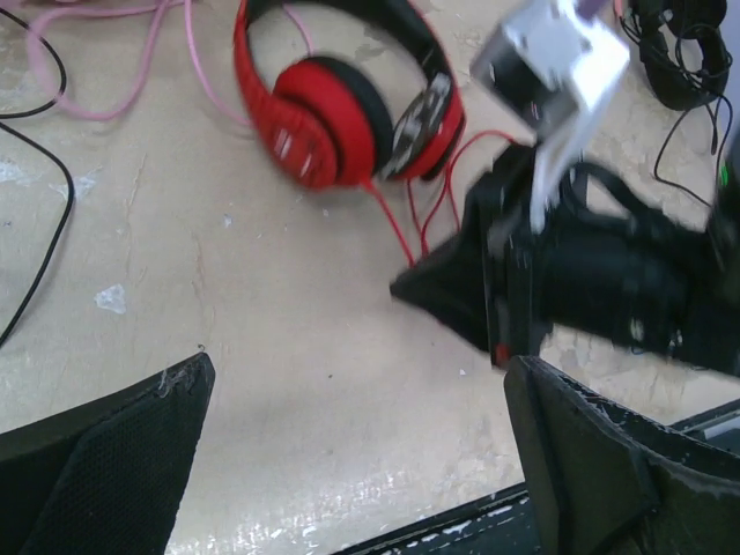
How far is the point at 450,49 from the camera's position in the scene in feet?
1.525

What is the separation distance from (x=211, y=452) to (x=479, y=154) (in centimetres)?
33.0

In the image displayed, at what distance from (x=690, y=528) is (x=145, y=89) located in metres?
0.364

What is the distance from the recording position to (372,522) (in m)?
0.339

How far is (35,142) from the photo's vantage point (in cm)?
29.7

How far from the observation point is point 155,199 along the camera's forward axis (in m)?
0.321

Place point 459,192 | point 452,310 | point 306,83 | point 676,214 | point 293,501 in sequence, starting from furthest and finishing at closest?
point 676,214 > point 459,192 > point 293,501 > point 306,83 > point 452,310

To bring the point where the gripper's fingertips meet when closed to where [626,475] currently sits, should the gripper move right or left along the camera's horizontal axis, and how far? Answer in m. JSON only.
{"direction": "right", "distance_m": 0.043}

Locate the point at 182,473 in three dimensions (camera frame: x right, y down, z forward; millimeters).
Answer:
(-48, 50, 128)

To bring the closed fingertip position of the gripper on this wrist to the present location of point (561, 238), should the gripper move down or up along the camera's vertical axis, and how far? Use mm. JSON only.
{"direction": "up", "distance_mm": 43}

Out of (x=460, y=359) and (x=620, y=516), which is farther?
(x=460, y=359)

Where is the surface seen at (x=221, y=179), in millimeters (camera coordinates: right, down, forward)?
(-100, -66, 342)

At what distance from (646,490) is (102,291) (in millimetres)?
300

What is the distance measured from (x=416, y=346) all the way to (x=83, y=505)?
306mm

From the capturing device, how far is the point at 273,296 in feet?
1.119

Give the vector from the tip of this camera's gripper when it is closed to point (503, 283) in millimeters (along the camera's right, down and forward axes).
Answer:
(59, -24, 67)

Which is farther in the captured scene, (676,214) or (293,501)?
(676,214)

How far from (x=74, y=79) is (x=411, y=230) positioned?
0.812 feet

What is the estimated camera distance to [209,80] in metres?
0.353

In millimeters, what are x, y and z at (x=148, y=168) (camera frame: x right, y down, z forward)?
(-140, -69, 323)

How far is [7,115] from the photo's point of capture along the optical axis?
0.294m

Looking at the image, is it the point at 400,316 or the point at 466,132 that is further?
the point at 466,132

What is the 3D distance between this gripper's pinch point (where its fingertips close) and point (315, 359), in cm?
20.2

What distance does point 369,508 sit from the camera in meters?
0.340

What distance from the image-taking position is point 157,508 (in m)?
0.115

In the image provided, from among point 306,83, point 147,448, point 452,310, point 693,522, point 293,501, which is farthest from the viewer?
point 293,501
